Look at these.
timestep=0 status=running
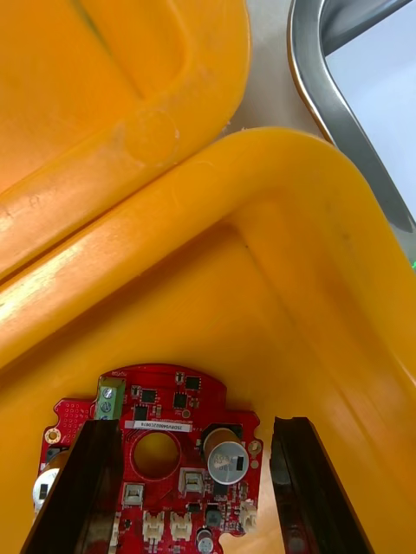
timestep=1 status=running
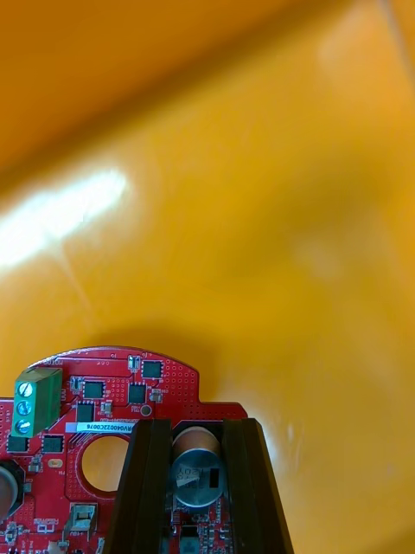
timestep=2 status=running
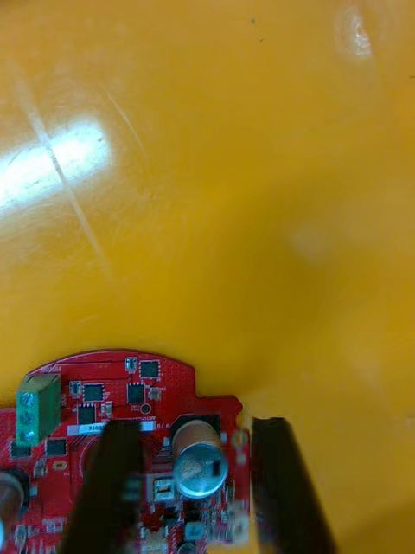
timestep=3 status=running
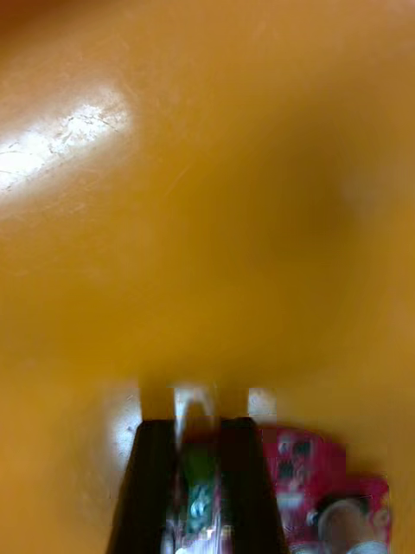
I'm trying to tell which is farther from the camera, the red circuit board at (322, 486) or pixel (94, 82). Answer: red circuit board at (322, 486)
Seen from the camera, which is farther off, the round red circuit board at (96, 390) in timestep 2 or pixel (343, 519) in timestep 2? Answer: pixel (343, 519) in timestep 2
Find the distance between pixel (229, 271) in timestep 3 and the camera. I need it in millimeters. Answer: 89
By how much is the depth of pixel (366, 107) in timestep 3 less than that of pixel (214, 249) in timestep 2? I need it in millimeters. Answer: 31
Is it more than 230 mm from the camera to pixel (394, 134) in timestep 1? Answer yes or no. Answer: no
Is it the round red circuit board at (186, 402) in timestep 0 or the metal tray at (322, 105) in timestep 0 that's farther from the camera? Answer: round red circuit board
